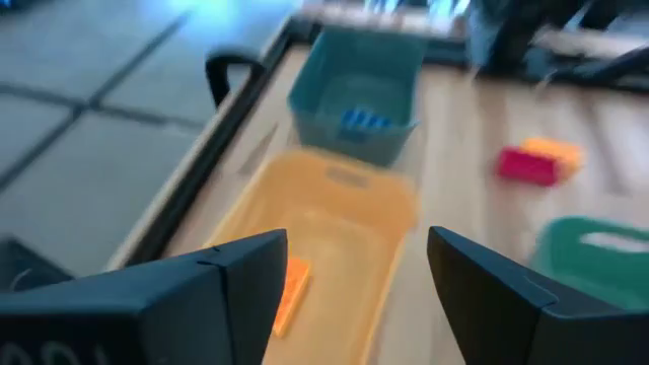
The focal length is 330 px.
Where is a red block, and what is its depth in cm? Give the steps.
Pixel: (523, 166)
Edge pixels: (498, 159), (558, 173)
Span in pixels = √((558 − 498)² + (173 − 159)²) = 62 px
Physical span ≈ 6.9 cm
Distance from the camera = focal length × physical span ÷ span in pixels = 330 × 6.9 ÷ 62 = 36.7 cm
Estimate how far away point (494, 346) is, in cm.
7.1
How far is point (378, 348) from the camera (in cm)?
27.8
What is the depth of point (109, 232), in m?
1.191
